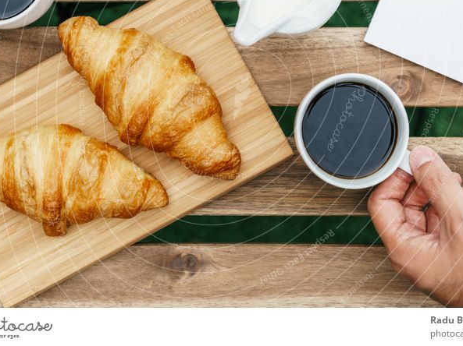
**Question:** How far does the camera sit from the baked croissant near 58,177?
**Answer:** 17.0 inches.

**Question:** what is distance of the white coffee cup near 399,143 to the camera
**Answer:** 17.2 inches.

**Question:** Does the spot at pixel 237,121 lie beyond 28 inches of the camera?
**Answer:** No.

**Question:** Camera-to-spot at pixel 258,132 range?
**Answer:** 18.4 inches.

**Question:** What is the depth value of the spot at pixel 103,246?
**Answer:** 18.3 inches.

